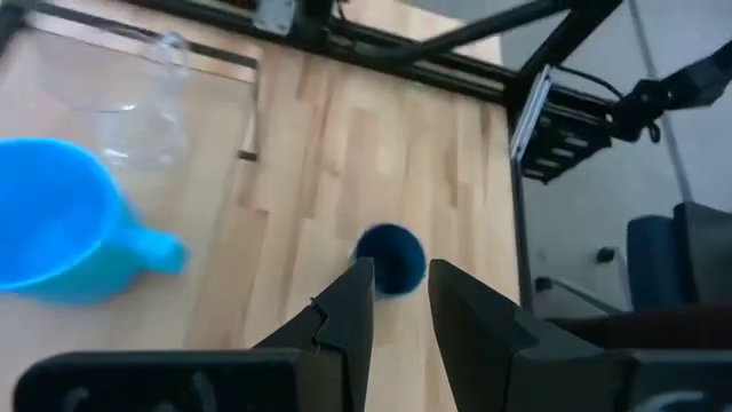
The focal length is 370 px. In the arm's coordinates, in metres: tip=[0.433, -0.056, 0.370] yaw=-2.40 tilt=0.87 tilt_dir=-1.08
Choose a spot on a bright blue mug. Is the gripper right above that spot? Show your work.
Bright blue mug: at (72, 263)
Spot straight below the gripper: (290, 371)
Error right in the picture ≈ -0.136 m
Error up in the picture ≈ 0.029 m
Picture right, in the arm's axes = (cos(yaw), sin(yaw)) = (cos(-2.40), sin(-2.40)) = (-0.737, -0.675)
Picture up, in the arm's axes = (-sin(yaw), cos(yaw)) = (0.675, -0.737)
Move = error right × picture right + error up × picture up = -0.136 × (-0.737, -0.675) + 0.029 × (0.675, -0.737) = (0.120, 0.070) m
Target = tip + move = (0.433, -0.056) + (0.120, 0.070) = (0.553, 0.014) m
Distance to move = √(0.120² + 0.070²) = 0.139 m
Lined up (within 0.02 m)? 0.139 ≥ 0.02, so no
